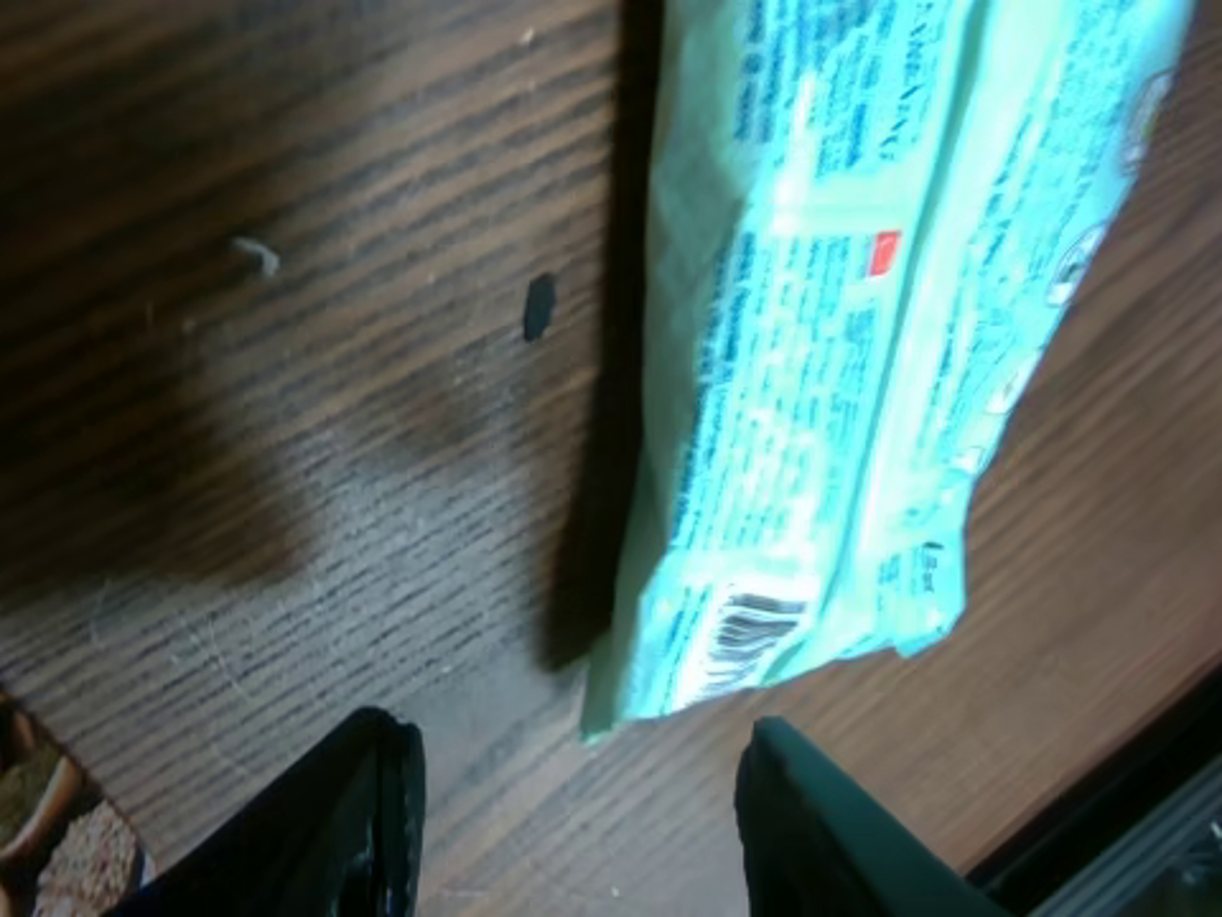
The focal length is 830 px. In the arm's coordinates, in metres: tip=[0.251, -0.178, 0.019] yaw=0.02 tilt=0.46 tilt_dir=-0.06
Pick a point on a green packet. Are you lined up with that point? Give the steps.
Green packet: pixel (902, 138)
Where the gripper would land: (467, 595)
Offset right in the image ≈ 0.043 m
Offset up in the image ≈ 0.064 m
Image right, in the arm's axes = (cos(yaw), sin(yaw)) = (cos(0.02), sin(0.02)) = (1.000, 0.020)
Image up, in the arm's axes = (-sin(yaw), cos(yaw)) = (-0.020, 1.000)
Move = offset right × image right + offset up × image up = 0.043 × (1.000, 0.020) + 0.064 × (-0.020, 1.000) = (0.042, 0.065) m
Goal = tip + move = (0.251, -0.178) + (0.042, 0.065) = (0.293, -0.113) m
Length of the move = √(0.042² + 0.065²) = 0.077 m
Lined up (within 0.02 m)? 0.077 ≥ 0.02, so no
